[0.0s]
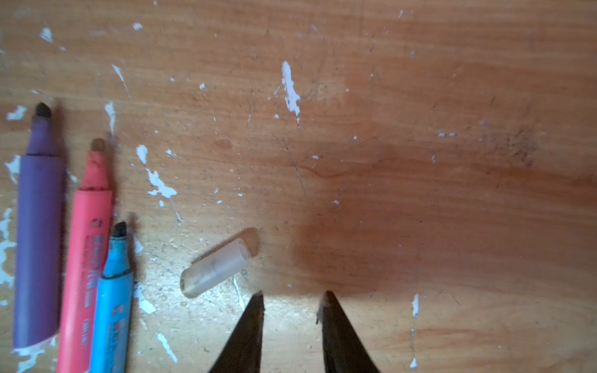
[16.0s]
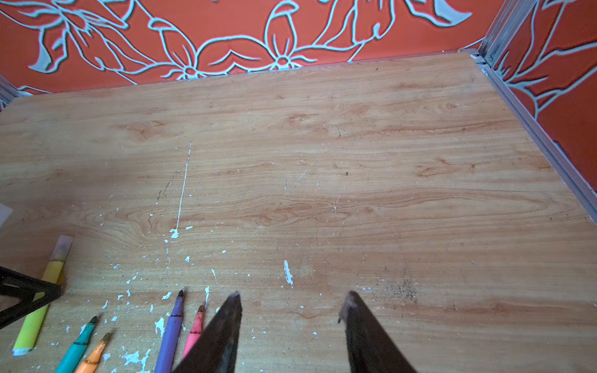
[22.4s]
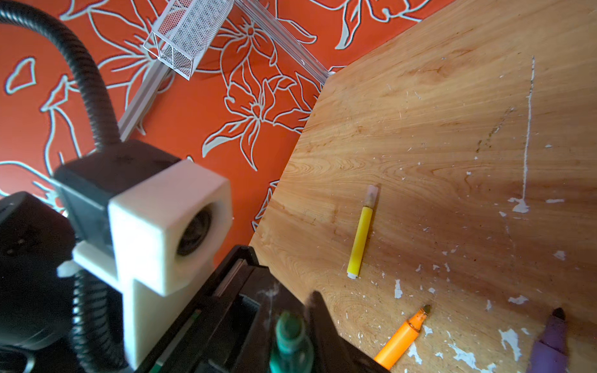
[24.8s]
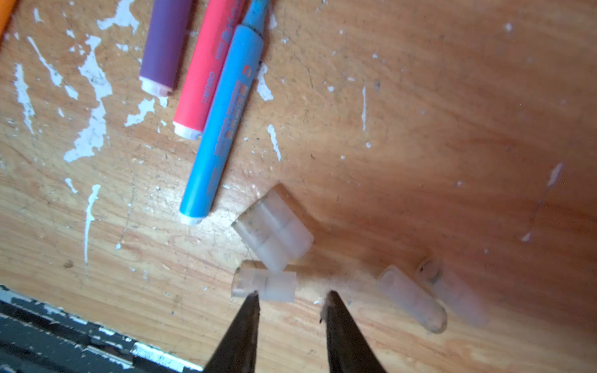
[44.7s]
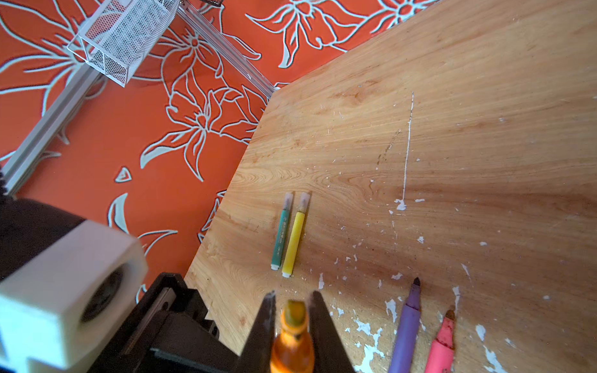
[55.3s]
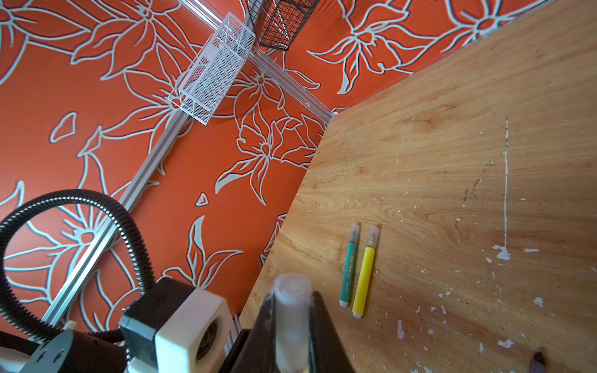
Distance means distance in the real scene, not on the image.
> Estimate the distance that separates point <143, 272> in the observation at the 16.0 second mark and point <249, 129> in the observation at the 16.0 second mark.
Best guess: 26.6 cm.
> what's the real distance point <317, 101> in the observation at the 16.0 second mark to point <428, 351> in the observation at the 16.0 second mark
approx 38.3 cm
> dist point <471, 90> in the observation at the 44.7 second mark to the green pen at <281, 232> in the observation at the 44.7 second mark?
Around 32.9 cm.
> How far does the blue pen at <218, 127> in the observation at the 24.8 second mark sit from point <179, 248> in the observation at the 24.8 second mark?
Looks like 7.7 cm.
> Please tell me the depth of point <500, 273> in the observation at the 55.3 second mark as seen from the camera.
Somewhere near 22.5 cm.
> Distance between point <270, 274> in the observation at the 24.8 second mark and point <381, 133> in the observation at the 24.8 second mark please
About 9.7 cm, straight-line.
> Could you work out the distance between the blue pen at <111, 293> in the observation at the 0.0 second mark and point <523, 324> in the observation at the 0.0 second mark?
Approximately 23.4 cm.
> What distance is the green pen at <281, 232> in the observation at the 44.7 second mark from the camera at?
Estimated at 38.8 cm.
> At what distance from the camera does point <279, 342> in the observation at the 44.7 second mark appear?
6.7 cm from the camera.
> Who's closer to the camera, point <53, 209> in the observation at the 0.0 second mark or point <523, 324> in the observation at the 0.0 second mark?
Point <53, 209> in the observation at the 0.0 second mark is in front.
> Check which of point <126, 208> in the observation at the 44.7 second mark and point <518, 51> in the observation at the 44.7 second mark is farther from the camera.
Point <126, 208> in the observation at the 44.7 second mark is further away.
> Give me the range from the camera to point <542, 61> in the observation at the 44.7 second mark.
Looks like 22.5 cm.
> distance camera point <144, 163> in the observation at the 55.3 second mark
57.4 cm from the camera.
